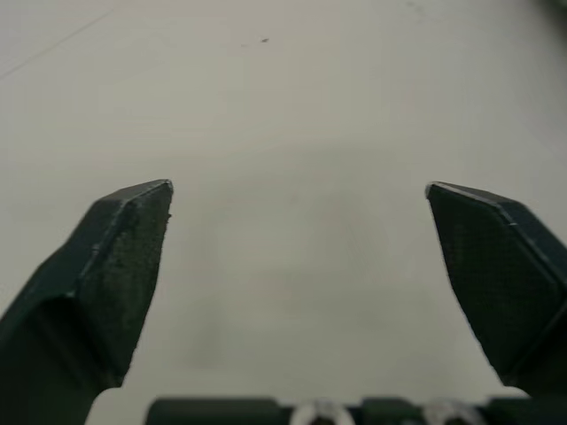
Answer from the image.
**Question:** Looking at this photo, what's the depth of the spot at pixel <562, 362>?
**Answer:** 58 mm

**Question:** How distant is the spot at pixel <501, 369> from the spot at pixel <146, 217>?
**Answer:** 82 mm

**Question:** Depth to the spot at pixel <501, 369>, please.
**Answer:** 69 mm

